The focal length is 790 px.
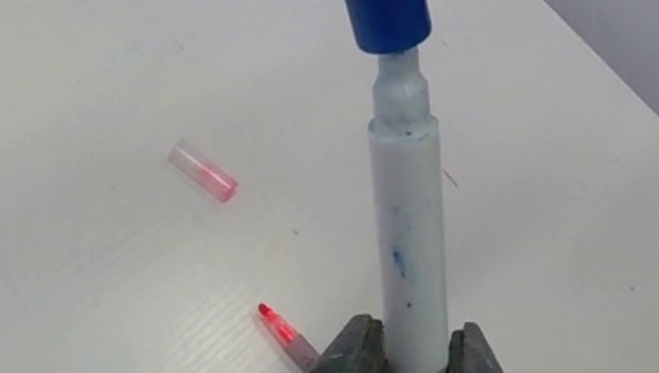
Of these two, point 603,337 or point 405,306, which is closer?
point 405,306

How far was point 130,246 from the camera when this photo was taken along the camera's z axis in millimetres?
407

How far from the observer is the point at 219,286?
16.34 inches

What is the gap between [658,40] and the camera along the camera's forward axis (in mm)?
746

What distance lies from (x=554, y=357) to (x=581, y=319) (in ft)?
0.15

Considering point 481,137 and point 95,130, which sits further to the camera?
point 481,137

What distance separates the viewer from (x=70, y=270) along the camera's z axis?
0.39m

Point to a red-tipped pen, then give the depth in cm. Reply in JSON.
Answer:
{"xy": [283, 332], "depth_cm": 40.9}

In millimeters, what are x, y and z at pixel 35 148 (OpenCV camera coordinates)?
(-143, -18, 418)

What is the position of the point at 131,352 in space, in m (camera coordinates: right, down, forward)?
(-0.089, 0.077, 0.375)

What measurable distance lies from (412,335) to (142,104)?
376mm

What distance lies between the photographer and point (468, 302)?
482 mm

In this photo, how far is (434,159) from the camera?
101 millimetres

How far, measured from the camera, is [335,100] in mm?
538

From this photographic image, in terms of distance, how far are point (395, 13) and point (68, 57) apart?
404 mm

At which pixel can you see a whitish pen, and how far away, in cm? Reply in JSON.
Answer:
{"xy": [408, 255], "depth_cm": 10.6}

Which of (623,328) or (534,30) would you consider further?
(534,30)

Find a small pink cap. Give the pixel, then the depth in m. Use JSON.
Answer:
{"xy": [202, 171], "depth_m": 0.450}

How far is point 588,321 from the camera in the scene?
525 mm

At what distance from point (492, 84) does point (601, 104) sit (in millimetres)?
132
